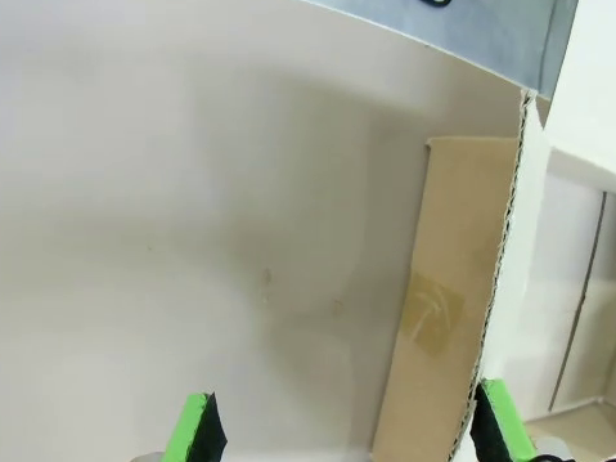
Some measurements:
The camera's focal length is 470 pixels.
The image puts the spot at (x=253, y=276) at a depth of 283 mm.
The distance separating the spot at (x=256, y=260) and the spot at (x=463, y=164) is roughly 142 mm.
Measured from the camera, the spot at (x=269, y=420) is 304 mm away.
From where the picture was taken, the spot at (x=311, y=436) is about 320 mm away.
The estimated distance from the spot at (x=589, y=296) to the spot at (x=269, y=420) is 342 mm.
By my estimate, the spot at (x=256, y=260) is 283 mm from the camera.
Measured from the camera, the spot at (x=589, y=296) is 416 mm away.
